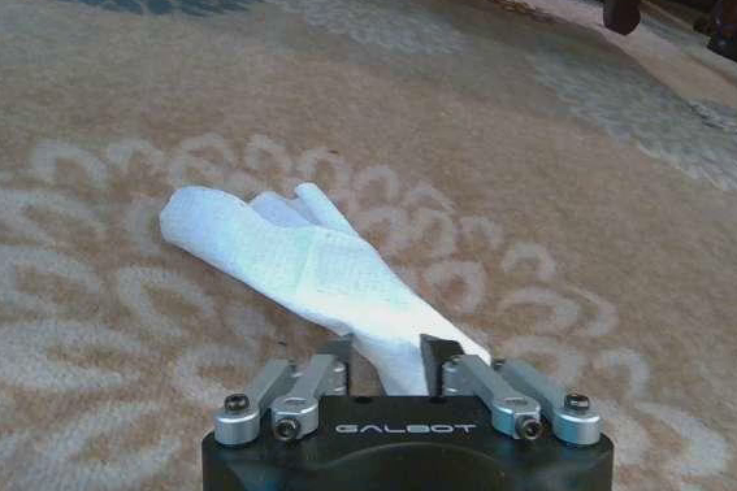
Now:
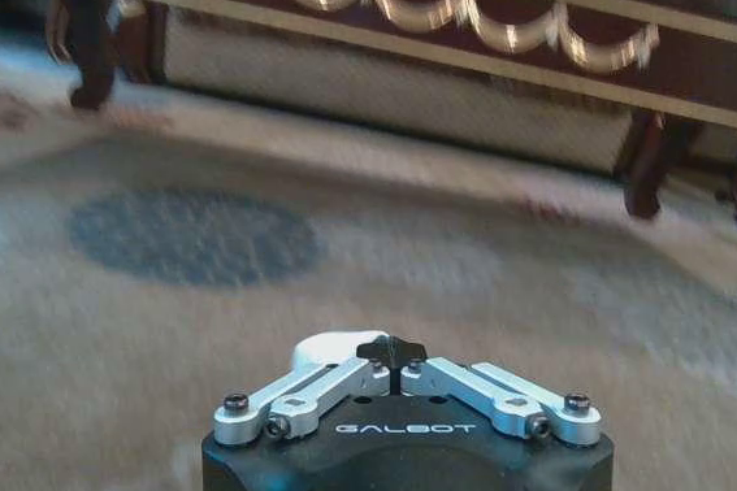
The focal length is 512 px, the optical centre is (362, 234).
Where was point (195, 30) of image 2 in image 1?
out of view
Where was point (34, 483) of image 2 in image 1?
out of view
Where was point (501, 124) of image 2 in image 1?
out of view
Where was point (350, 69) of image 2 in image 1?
out of view
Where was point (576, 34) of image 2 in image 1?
out of view
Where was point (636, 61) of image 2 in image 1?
out of view
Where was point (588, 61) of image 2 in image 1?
out of view
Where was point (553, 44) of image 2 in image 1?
out of view
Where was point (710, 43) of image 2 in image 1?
out of view
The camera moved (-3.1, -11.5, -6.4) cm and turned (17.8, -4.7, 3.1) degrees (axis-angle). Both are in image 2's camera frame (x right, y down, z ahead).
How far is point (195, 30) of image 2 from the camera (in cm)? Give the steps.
Same point in image 1: out of view, so can't triangulate
Depth by eye ≈ 185.2 cm
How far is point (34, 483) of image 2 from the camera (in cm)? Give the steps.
Same point in image 1: out of view, so can't triangulate
Depth by eye ≈ 33.9 cm
